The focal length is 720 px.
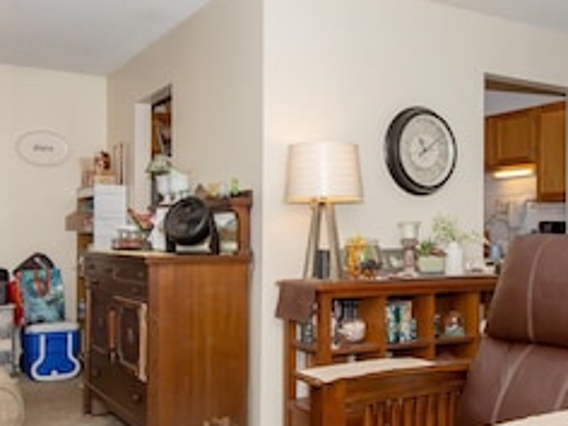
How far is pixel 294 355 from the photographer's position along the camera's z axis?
11.8ft

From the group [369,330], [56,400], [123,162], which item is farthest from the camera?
[123,162]

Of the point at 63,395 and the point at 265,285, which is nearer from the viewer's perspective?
the point at 265,285

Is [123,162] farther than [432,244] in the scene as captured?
Yes

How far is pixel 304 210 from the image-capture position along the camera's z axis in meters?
3.77

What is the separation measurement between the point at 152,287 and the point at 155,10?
1.94 meters

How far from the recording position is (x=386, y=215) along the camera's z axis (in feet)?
13.3

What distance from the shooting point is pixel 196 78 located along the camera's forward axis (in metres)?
4.47

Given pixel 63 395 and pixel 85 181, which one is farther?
pixel 85 181

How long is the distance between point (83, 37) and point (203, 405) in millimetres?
2871

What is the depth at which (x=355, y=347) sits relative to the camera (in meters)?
3.42

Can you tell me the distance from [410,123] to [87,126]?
3265 millimetres

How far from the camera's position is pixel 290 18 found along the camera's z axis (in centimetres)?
371

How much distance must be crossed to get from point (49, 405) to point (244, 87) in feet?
7.71

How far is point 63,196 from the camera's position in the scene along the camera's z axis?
6.21 meters

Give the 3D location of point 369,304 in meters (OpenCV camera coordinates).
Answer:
(0.43, 0.46, 3.58)

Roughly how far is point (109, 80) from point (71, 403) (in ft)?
9.41

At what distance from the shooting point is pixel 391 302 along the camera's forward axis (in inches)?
147

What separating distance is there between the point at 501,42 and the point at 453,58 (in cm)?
44

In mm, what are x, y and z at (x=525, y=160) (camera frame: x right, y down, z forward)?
(1857, -402, 5410)

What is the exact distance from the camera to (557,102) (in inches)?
201

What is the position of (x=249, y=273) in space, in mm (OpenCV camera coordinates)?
(-169, 307, 3661)

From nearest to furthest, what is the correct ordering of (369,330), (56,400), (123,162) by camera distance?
(369,330) < (56,400) < (123,162)
